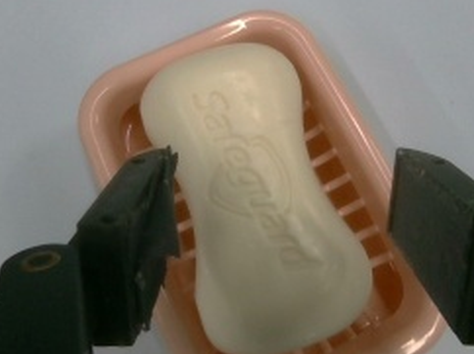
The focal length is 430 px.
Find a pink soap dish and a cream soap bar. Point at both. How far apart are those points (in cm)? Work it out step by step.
Pink soap dish: pixel (396, 329), depth ≈ 12.7 cm
Cream soap bar: pixel (283, 270), depth ≈ 11.3 cm
Gap in the image plane ≈ 4.1 cm
Depth gap = 12.7 − 11.3 = 1.4 cm
Straight-line distance = √(gap in the image plane² + depth gap²) = √(4.1² + 1.4²) = 4.3 cm
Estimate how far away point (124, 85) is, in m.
0.141
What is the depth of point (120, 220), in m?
0.069
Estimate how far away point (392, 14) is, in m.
0.182
